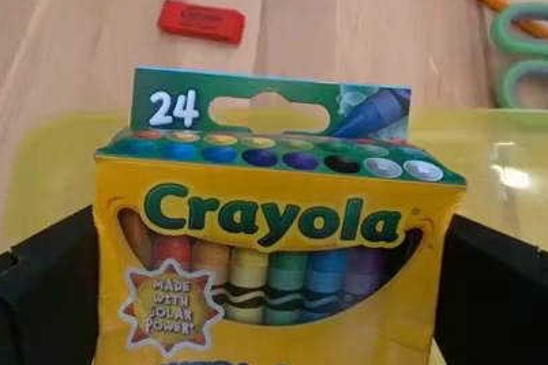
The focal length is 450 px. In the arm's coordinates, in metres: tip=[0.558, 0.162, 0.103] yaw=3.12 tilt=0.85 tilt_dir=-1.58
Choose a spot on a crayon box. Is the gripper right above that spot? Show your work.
Crayon box: at (274, 236)
Going straight down, the gripper lands at: (262, 212)
Error right in the picture ≈ 0.000 m
Error up in the picture ≈ -0.011 m
Picture right, in the arm's axes = (cos(yaw), sin(yaw)) = (cos(3.12), sin(3.12)) = (-1.000, 0.022)
Picture up, in the arm's axes = (-sin(yaw), cos(yaw)) = (-0.022, -1.000)
Move = error right * picture right + error up * picture up = 0.000 * (-1.000, 0.022) + (-0.011) * (-0.022, -1.000) = (0.000, 0.011) m
Goal = tip + move = (0.558, 0.162) + (0.000, 0.011) = (0.558, 0.173) m
Distance to move = sqrt(0.000^2 + 0.011^2) = 0.011 m
Lined up (within 0.02 m)? 0.011 < 0.02, so yes
